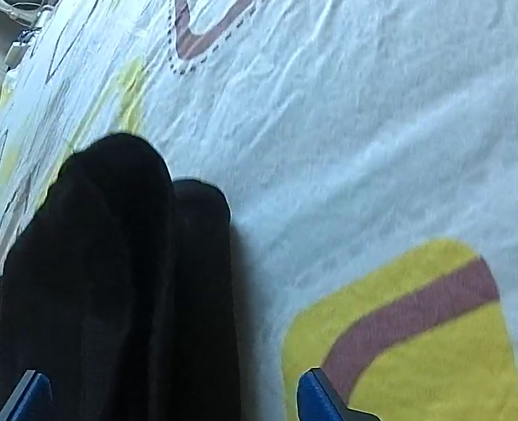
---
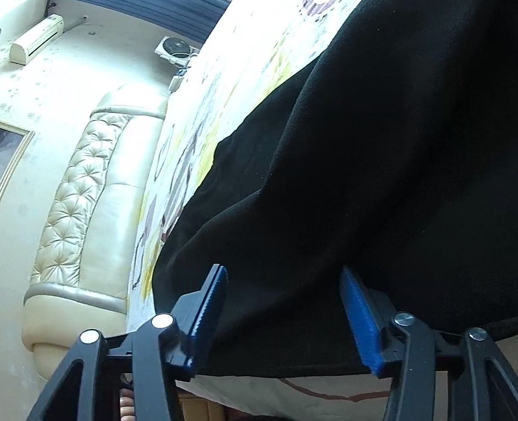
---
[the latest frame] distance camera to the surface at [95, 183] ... 48.2in.
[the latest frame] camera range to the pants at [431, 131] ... 3.1in.
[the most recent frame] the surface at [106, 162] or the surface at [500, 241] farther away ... The surface at [106, 162].
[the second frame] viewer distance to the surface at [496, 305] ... 2.2in.
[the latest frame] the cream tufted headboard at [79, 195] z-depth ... 45.7in.
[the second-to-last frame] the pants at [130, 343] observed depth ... 5.7in.
